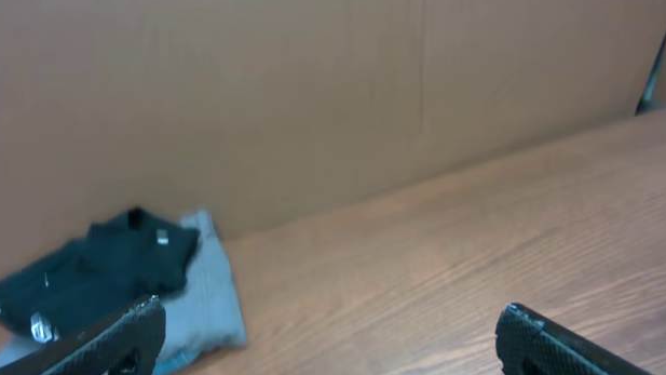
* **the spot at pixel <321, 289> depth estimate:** 51.0cm
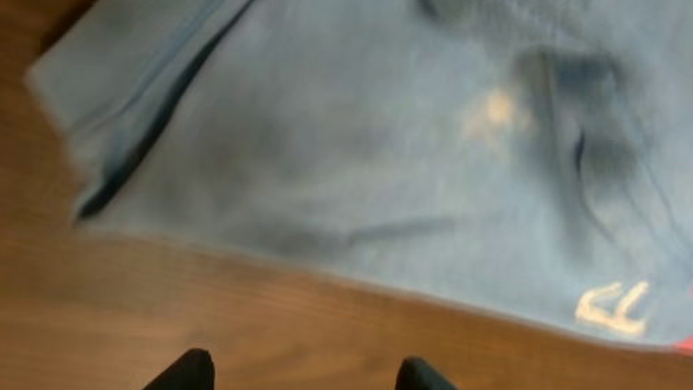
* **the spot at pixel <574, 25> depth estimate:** 11.3cm
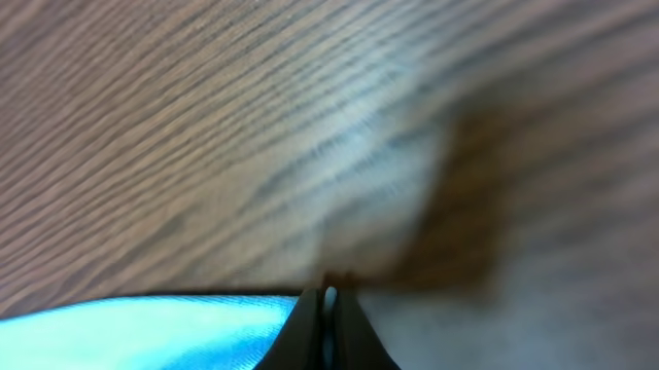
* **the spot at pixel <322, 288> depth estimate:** 10.7cm
